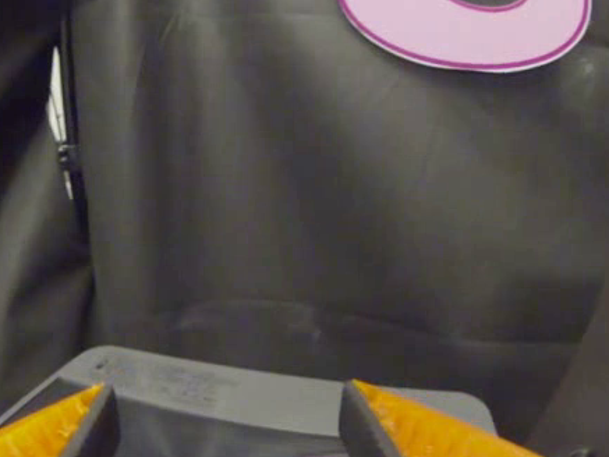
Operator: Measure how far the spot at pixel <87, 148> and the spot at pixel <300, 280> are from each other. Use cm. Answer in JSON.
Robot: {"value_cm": 17}
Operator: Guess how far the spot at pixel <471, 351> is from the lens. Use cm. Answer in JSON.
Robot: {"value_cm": 28}
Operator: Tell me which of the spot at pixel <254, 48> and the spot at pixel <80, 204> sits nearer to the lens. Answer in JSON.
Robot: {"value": "spot at pixel <254, 48>"}
